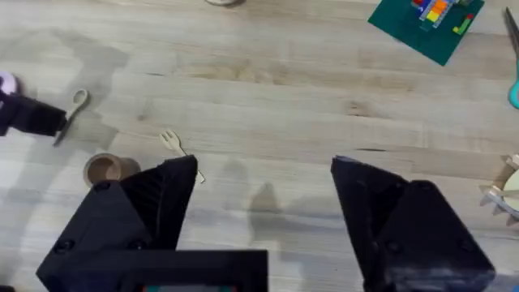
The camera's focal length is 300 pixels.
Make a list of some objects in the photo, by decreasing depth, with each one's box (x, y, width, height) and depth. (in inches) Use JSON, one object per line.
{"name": "green building baseplate", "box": [368, 0, 116, 66], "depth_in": 21.8}
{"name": "white tape roll", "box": [0, 71, 18, 24], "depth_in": 20.9}
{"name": "wooden fork", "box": [159, 129, 46, 54], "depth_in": 20.2}
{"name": "brown cup", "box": [84, 153, 56, 34], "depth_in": 18.5}

